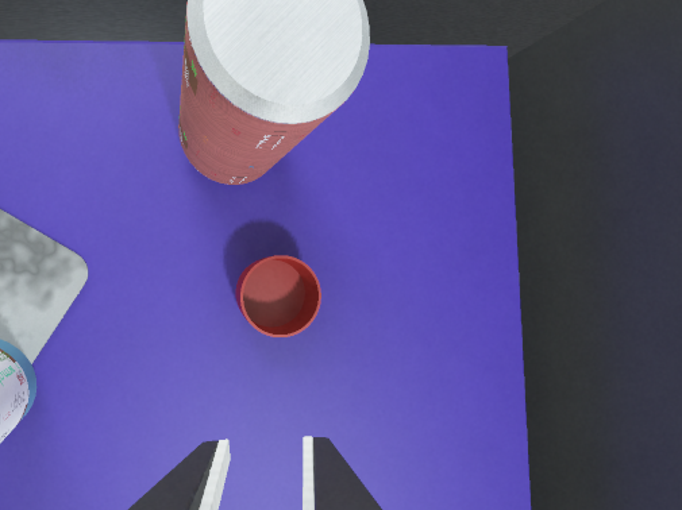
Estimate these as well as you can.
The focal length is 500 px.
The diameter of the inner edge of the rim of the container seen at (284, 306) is 39 mm.
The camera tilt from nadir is 19°.
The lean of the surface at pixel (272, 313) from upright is 90°.
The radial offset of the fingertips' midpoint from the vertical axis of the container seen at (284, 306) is 41 mm.
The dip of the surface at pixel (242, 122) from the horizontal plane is 90°.
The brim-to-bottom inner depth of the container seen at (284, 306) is 24 mm.
